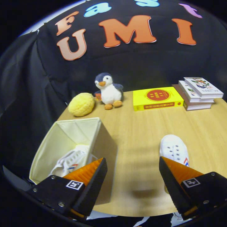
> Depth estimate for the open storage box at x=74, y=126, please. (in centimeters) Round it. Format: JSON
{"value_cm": 32}
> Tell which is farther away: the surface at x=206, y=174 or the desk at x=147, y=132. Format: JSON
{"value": "desk at x=147, y=132"}
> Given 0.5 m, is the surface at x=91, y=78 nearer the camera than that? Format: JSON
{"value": false}
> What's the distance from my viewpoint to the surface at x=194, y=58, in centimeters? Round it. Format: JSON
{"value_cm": 48}
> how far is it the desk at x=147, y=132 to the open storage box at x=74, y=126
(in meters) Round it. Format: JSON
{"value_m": 0.27}
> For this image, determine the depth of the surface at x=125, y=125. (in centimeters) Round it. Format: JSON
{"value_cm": 45}
